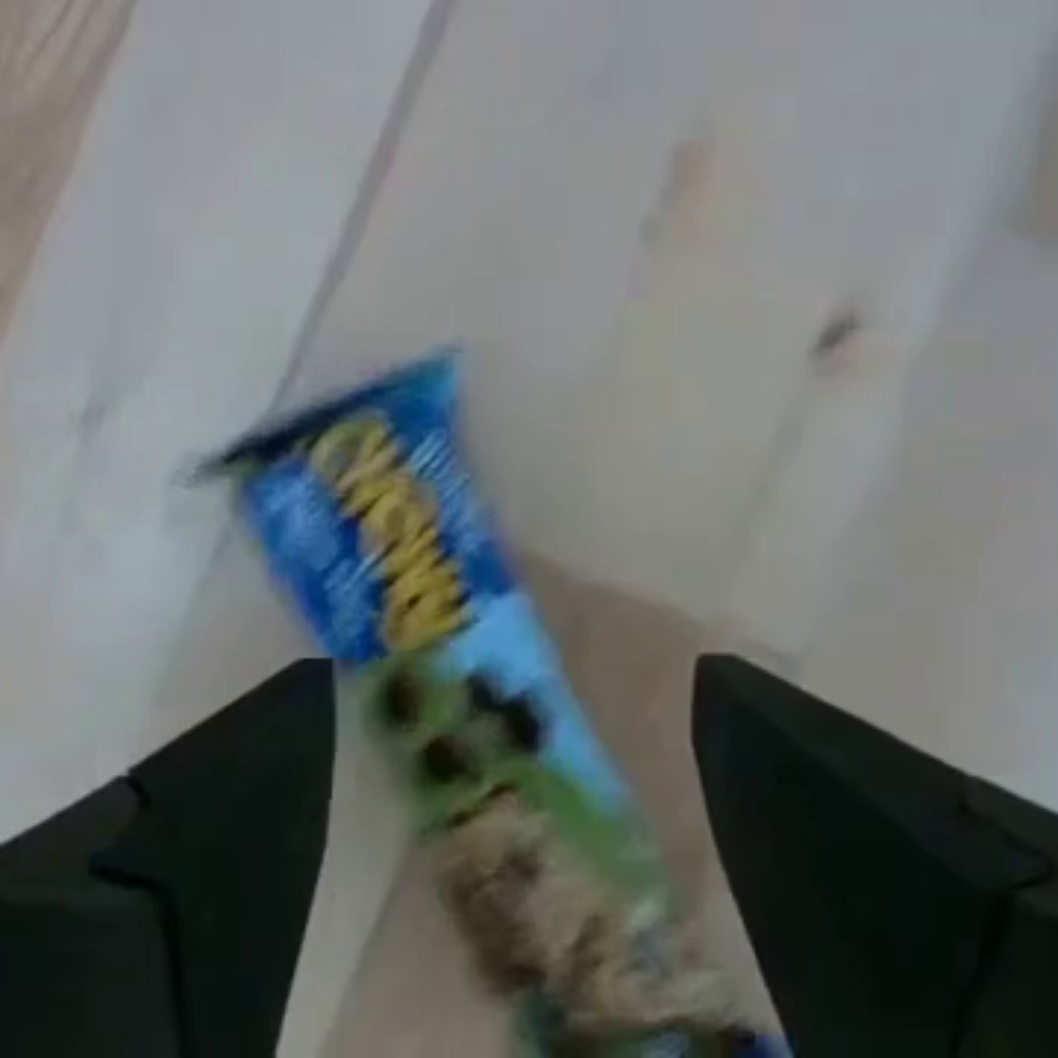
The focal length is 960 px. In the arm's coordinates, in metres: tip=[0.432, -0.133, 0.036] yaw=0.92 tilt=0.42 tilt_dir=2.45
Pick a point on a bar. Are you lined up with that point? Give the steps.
Bar: at (424, 636)
Going straight down, the gripper lands at: (503, 687)
Gap right in the picture ~ -0.011 m
Gap up in the picture ~ 0.008 m
Picture right, in the arm's axes = (cos(yaw), sin(yaw)) = (cos(0.92), sin(0.92)) = (0.606, 0.796)
Picture up, in the arm's axes = (-sin(yaw), cos(yaw)) = (-0.796, 0.606)
Move = gap right * picture right + gap up * picture up = -0.011 * (0.606, 0.796) + 0.008 * (-0.796, 0.606) = (-0.013, -0.004) m
Goal = tip + move = (0.432, -0.133) + (-0.013, -0.004) = (0.419, -0.137) m
Distance to move = sqrt((-0.013)**2 + (-0.004)**2) = 0.014 m
Lined up (within 0.02 m)? 0.014 < 0.02, so yes
